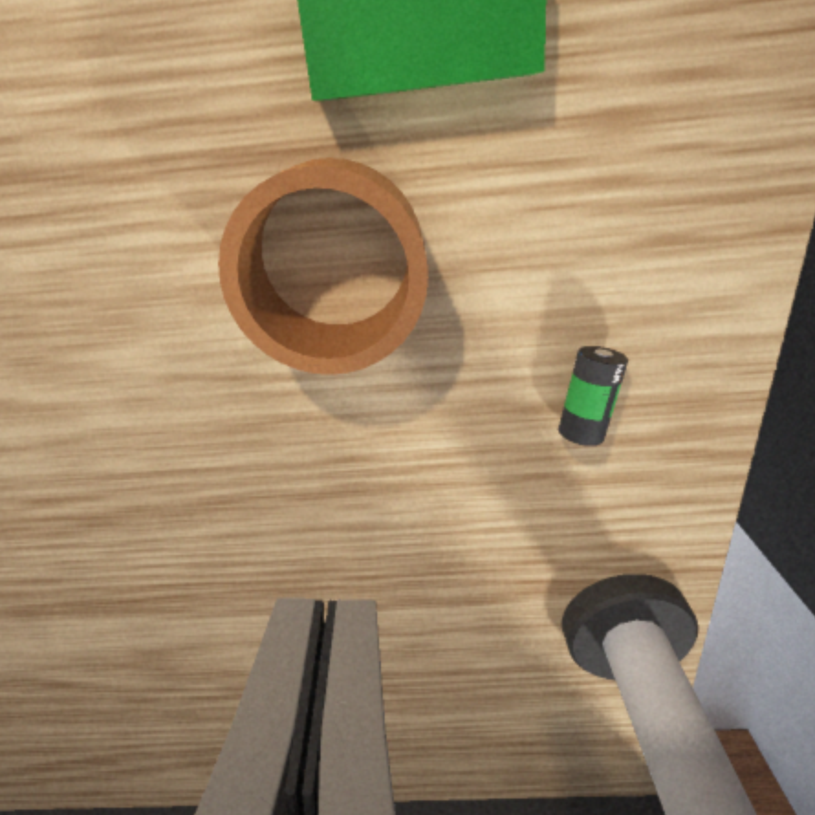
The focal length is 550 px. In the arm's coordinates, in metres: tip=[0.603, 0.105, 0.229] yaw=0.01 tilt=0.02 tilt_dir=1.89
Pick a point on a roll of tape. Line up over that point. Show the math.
Roll of tape: pixel (286, 323)
Where the gripper would land: (376, 284)
Gap right in the picture ≈ -0.045 m
Gap up in the picture ≈ -0.015 m
Picture right, in the arm's axes = (cos(yaw), sin(yaw)) = (cos(0.01), sin(0.01)) = (1.000, 0.010)
Picture up, in the arm's axes = (-sin(yaw), cos(yaw)) = (-0.010, 1.000)
Move = gap right × picture right + gap up × picture up = -0.045 × (1.000, 0.010) + (-0.015) × (-0.010, 1.000) = (-0.045, -0.015) m
Goal = tip + move = (0.603, 0.105) + (-0.045, -0.015) = (0.558, 0.090) m
Distance to move = √((-0.045)² + (-0.015)²) = 0.047 m
Lined up before moving (within 0.02 m)? 0.047 ≥ 0.02, so no
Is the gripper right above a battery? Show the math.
Battery: pixel (592, 394)
Where the gripper would land: (376, 284)
Gap right in the picture ≈ 0.117 m
Gap up in the picture ≈ -0.050 m
Picture right, in the arm's axes = (cos(yaw), sin(yaw)) = (cos(0.01), sin(0.01)) = (1.000, 0.010)
Picture up, in the arm's axes = (-sin(yaw), cos(yaw)) = (-0.010, 1.000)
Move = gap right × picture right + gap up × picture up = 0.117 × (1.000, 0.010) + (-0.050) × (-0.010, 1.000) = (0.118, -0.049) m
Goal = tip + move = (0.603, 0.105) + (0.118, -0.049) = (0.721, 0.056) m
Distance to move = √(0.118² + (-0.049)²) = 0.128 m
Lined up (within 0.02 m)? 0.128 ≥ 0.02, so no
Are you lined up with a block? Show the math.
Block: pixel (420, 26)
Where the gripper would land: (376, 284)
Gap right in the picture ≈ 0.018 m
Gap up in the picture ≈ 0.112 m
Picture right, in the arm's axes = (cos(yaw), sin(yaw)) = (cos(0.01), sin(0.01)) = (1.000, 0.010)
Picture up, in the arm's axes = (-sin(yaw), cos(yaw)) = (-0.010, 1.000)
Move = gap right × picture right + gap up × picture up = 0.018 × (1.000, 0.010) + 0.112 × (-0.010, 1.000) = (0.017, 0.112) m
Goal = tip + move = (0.603, 0.105) + (0.017, 0.112) = (0.620, 0.217) m
Distance to move = √(0.017² + 0.112²) = 0.113 m
Lined up (within 0.02 m)? 0.113 ≥ 0.02, so no
